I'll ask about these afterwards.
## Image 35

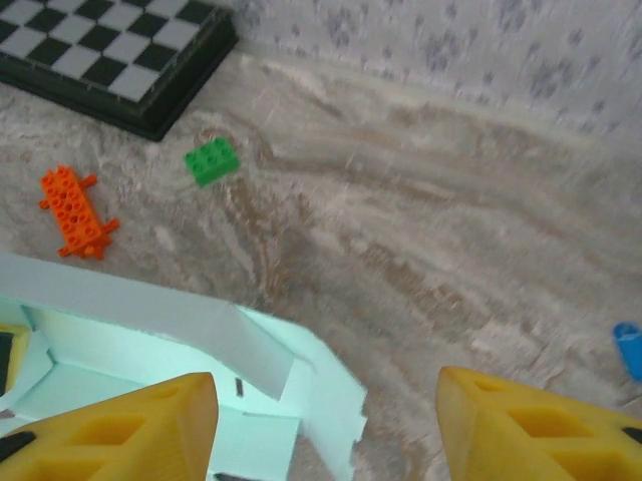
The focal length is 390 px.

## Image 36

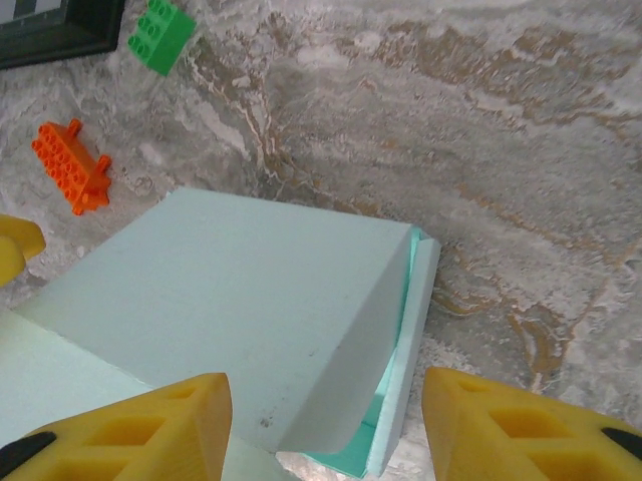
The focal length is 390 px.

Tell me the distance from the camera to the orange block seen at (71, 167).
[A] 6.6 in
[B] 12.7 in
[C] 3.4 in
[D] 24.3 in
B

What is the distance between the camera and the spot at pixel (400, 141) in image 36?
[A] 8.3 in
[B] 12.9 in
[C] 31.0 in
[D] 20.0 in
A

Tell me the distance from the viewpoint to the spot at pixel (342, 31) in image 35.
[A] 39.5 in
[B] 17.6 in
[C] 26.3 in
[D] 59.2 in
B

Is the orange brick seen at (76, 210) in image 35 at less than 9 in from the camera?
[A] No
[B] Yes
A

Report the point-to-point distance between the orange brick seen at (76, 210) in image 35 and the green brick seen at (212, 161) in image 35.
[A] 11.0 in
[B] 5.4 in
B

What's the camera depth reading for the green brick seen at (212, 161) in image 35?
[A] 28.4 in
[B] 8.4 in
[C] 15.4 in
C

